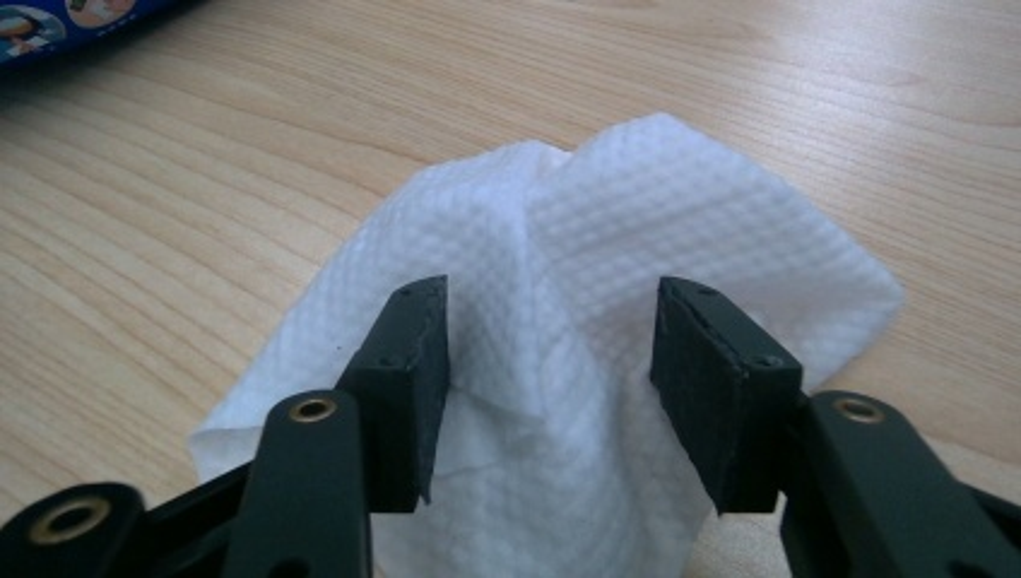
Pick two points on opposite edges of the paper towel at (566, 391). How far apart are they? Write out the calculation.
True span: about 8.5 cm
Edges: (364, 225), (712, 511)
Span in the image = sqrt((712 - 364)^2 + (511 - 225)^2) = 450 px
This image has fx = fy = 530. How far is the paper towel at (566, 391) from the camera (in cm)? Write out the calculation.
Depth = focal length * true span / span in the image = 530 * 8.5 / 450 = 10.0 cm
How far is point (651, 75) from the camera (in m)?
0.157
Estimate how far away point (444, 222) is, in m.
0.103
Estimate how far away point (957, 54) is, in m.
0.161
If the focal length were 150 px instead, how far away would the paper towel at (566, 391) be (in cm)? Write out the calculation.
Depth = focal length * true span / span in the image = 150 * 8.5 / 450 = 2.8 cm
